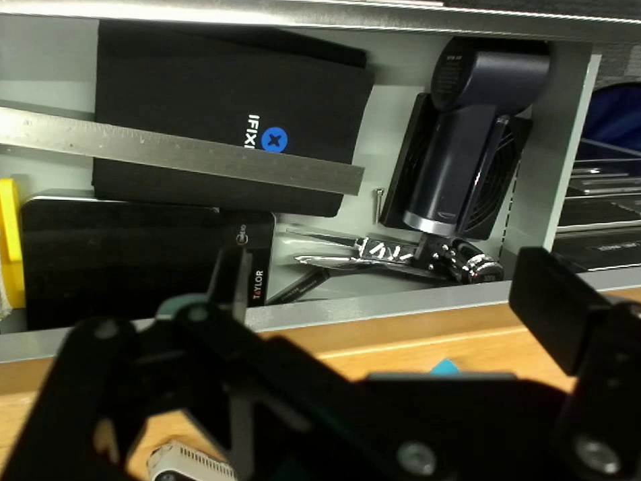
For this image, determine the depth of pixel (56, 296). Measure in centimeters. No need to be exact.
That's 38 cm.
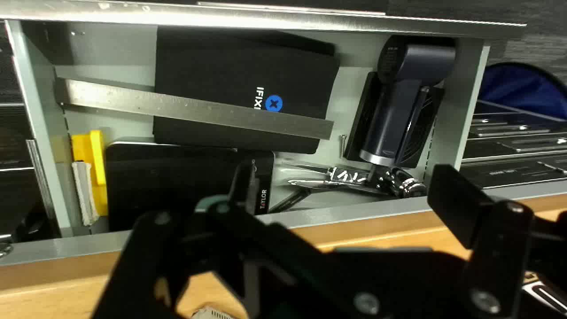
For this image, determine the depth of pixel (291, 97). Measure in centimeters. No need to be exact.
That's 39 cm.
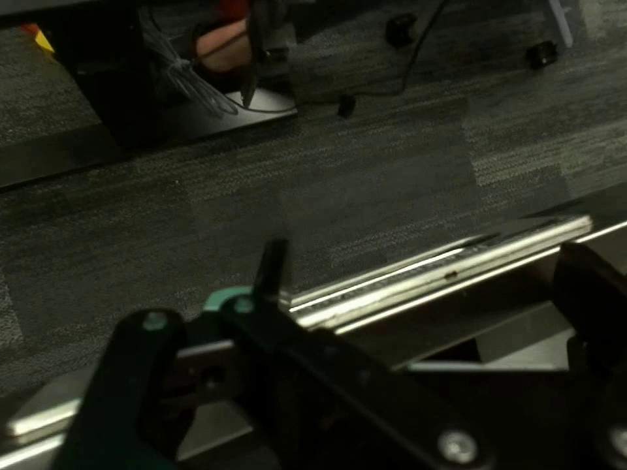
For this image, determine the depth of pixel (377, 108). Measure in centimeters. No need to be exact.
That's 106 cm.
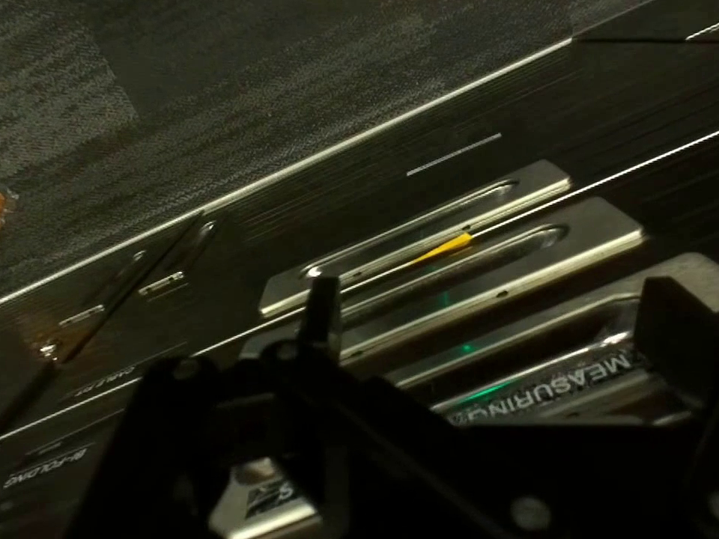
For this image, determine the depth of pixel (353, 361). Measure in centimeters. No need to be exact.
That's 21 cm.
